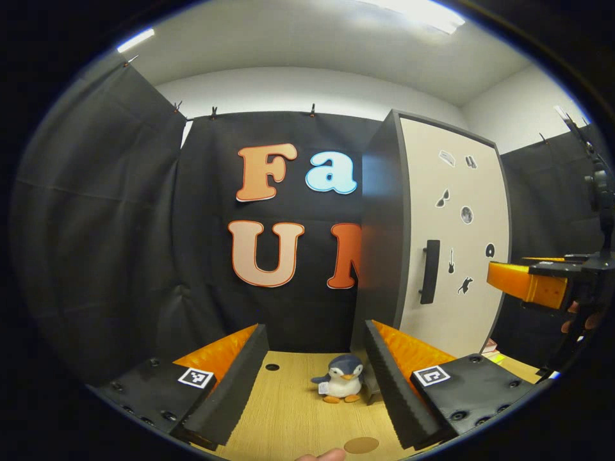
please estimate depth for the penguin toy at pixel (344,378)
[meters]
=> 0.439
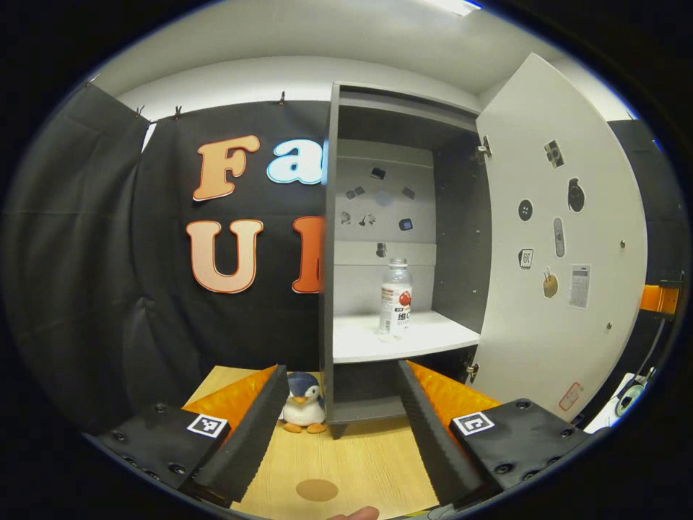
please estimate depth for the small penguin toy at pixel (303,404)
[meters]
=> 0.477
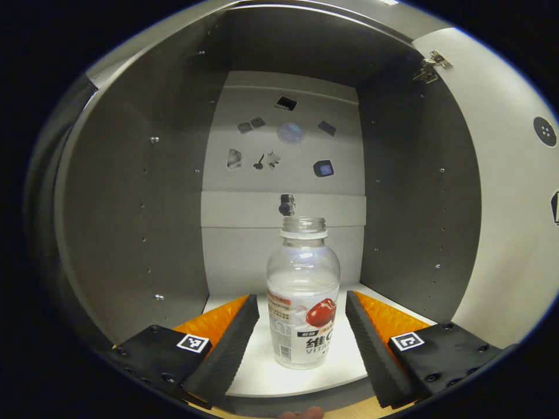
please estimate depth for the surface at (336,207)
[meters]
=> 0.387
